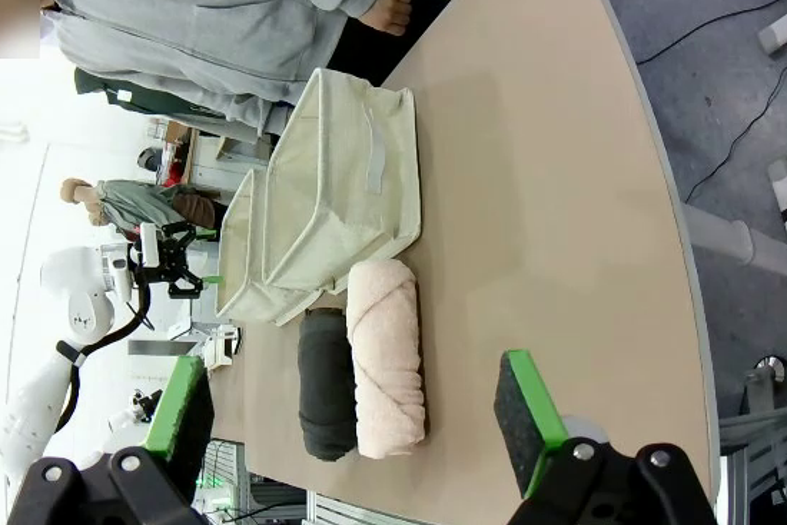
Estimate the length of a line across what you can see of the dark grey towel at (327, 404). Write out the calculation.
Real size ~ 21.2 cm
Endpoints: (327, 308), (327, 461)
Size in pixels = 461 - 308 = 153 px
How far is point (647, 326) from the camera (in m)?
0.31
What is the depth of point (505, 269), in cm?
46.0
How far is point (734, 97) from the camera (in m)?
1.01
